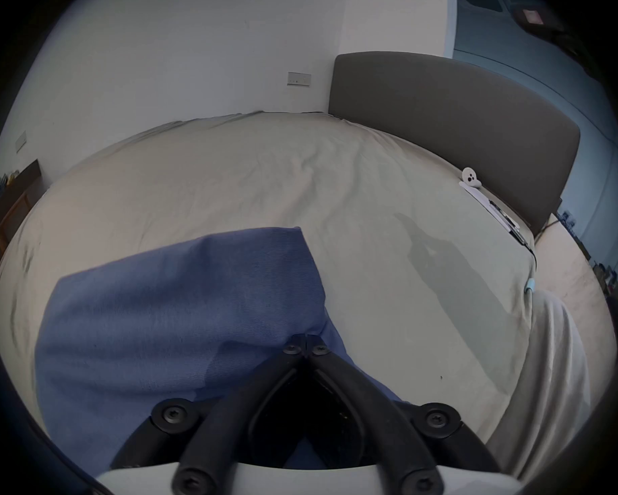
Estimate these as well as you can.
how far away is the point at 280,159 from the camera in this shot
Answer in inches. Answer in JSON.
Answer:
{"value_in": 14.4}
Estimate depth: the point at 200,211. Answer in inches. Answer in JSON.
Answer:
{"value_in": 8.7}
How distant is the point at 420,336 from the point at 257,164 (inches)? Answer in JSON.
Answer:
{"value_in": 14.5}
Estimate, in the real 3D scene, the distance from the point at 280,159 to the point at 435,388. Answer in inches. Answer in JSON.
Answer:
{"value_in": 16.7}
